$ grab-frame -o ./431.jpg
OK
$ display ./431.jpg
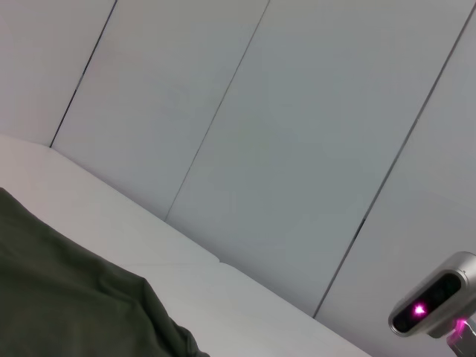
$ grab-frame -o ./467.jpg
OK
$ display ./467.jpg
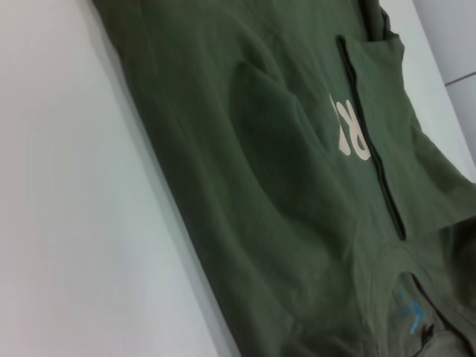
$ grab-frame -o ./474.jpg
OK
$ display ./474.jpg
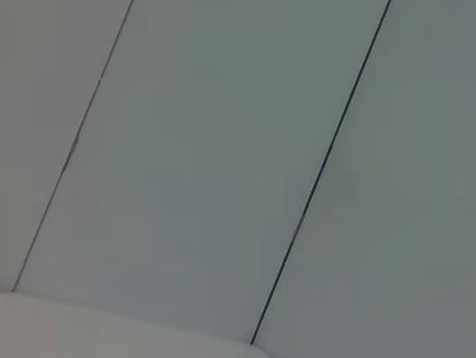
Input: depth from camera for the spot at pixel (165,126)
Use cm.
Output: 114.8
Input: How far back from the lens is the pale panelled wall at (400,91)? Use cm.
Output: 126.4
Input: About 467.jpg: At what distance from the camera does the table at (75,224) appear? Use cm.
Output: 13.9
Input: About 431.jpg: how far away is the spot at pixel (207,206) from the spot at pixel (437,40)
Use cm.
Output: 55.2
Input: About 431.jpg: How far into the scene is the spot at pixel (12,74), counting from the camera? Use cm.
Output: 101.1
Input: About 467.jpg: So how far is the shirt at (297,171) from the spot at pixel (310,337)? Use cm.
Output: 7.7
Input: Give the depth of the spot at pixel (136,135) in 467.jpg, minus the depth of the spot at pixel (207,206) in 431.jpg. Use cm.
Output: -81.7
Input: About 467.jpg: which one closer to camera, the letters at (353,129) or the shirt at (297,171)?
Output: shirt
